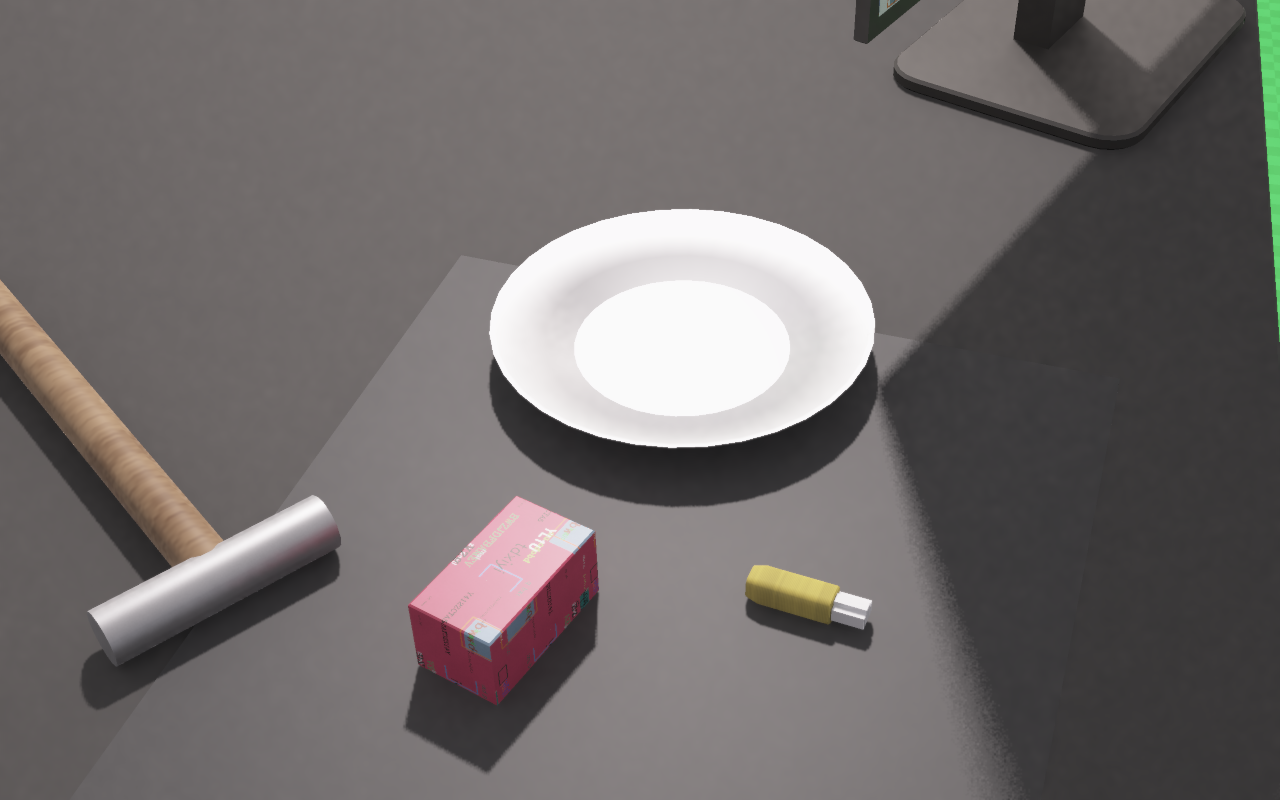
Tell me whether the plug at (806, 597) is closer to the camera than the plate at (682, 328).
Yes
Which is the far one, the point at (79, 350) or the hammer at (157, 508)?
point at (79, 350)
Camera-wise, the point at (577, 104) or the box at (505, 599), which is closer?
box at (505, 599)
How much more remote from the camera is the point at (1113, 116) than the point at (128, 489), in centimetres? Leave out the unit.
24.9
